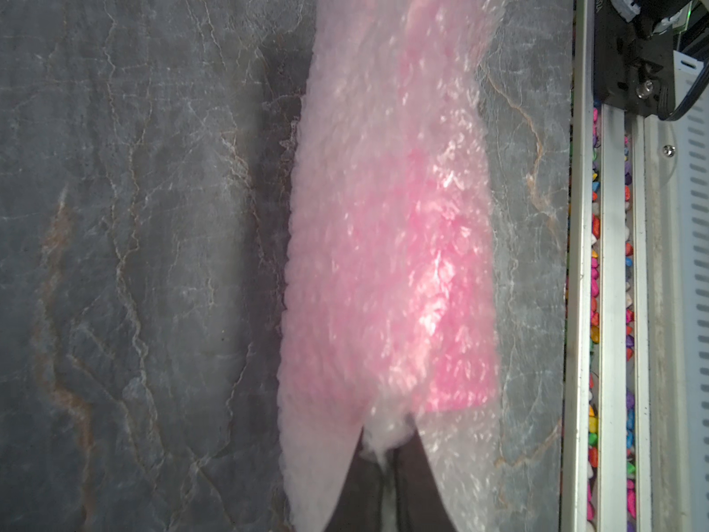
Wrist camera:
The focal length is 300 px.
Give the 3D distance separating the spot at (123, 108) and the spot at (562, 368). Round it.

Approx. 30 cm.

What is the distance between the camera and the spot at (123, 108)? Round it.

Approx. 18 cm.

Under 30 cm from the camera, the spot at (551, 430)? (Y/N)

Y.

Tell me the distance from the camera to the spot at (192, 107). Round it.

Approx. 18 cm.

Find which of the spot at (43, 105) and the spot at (582, 247) lies farther from the camera.

The spot at (582, 247).

What depth would a depth sensor at the camera report for the spot at (565, 330)? Round it.

Approx. 19 cm.

What distance is there between the spot at (551, 430) and the spot at (43, 105)? Round it.

Approx. 33 cm.

